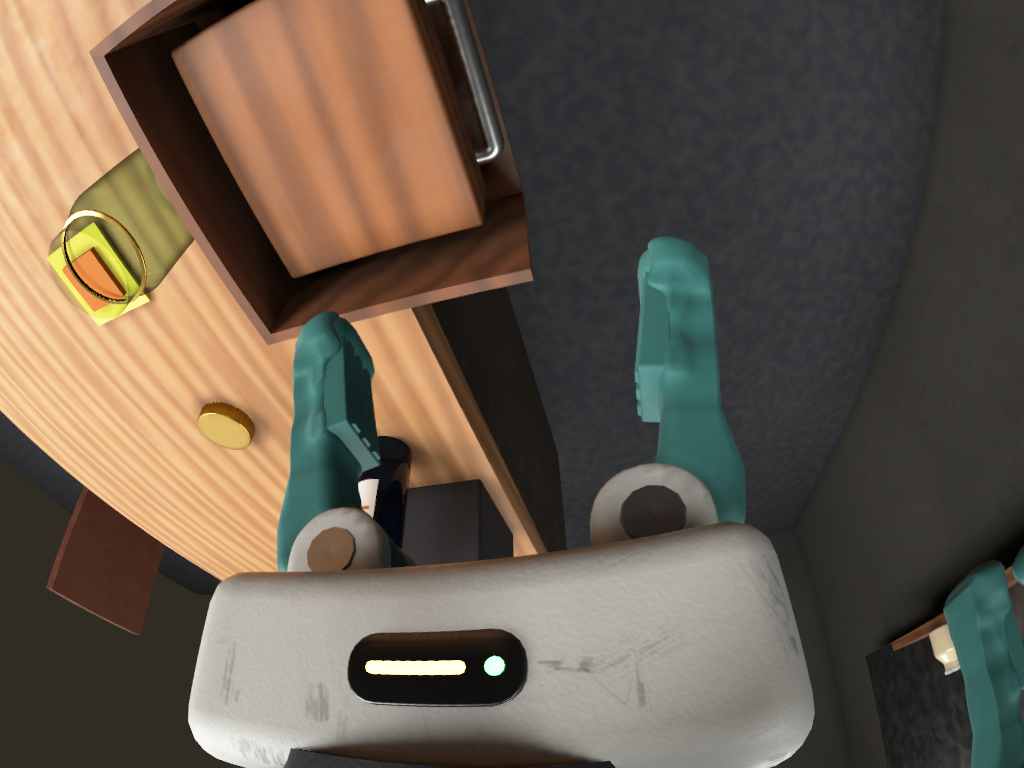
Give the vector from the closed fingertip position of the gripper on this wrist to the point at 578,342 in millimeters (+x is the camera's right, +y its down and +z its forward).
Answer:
(211, -110, 1397)

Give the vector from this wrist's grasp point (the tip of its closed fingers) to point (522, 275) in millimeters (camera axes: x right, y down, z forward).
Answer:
(10, -41, 147)

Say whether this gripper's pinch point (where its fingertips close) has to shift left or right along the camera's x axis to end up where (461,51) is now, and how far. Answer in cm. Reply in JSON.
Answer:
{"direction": "left", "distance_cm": 2.2}

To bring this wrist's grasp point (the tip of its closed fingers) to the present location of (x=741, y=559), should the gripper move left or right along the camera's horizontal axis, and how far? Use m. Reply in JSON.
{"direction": "right", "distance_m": 0.027}

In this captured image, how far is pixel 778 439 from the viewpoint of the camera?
196.5 centimetres

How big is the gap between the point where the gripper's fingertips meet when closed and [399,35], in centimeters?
17.0

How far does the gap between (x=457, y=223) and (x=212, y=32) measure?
180mm

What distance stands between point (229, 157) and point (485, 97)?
0.149 meters

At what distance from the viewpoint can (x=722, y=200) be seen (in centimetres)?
114.8

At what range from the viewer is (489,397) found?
81.8cm

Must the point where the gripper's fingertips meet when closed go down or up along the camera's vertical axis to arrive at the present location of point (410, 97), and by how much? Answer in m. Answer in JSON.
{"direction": "up", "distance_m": 0.125}

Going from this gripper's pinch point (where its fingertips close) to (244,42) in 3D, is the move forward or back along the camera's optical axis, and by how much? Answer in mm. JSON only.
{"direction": "forward", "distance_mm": 59}

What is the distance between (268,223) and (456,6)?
0.543 ft

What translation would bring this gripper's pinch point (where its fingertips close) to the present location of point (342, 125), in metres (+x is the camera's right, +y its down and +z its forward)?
(-0.085, -0.116, 0.102)

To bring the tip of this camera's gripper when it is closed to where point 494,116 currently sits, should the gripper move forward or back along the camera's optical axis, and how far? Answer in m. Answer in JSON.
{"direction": "forward", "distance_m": 0.126}

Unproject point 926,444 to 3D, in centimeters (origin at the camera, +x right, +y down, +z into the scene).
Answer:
(144.4, 21.1, 127.9)

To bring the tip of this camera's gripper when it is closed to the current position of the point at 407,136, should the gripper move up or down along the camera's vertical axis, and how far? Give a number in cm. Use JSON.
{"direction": "up", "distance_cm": 11.0}

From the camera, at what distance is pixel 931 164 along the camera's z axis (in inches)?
38.24

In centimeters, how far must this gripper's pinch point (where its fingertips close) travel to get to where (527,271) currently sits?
15.2

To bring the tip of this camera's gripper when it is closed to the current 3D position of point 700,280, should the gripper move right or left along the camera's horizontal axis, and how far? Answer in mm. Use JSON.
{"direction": "right", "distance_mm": 43}
